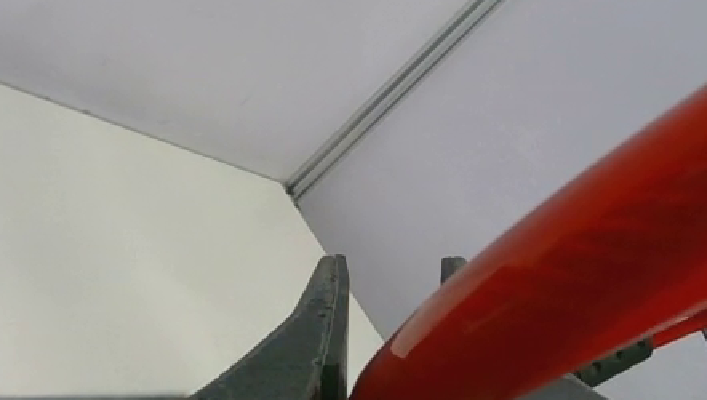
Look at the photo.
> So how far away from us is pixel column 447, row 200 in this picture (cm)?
around 101.6 centimeters
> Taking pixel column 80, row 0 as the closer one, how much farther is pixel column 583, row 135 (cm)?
around 22.2 centimeters
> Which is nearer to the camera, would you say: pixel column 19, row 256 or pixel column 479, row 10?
pixel column 19, row 256
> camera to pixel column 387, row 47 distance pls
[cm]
around 102.0 centimeters
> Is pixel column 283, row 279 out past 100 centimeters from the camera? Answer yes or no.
no
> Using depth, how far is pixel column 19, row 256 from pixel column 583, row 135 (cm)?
around 70.1 centimeters
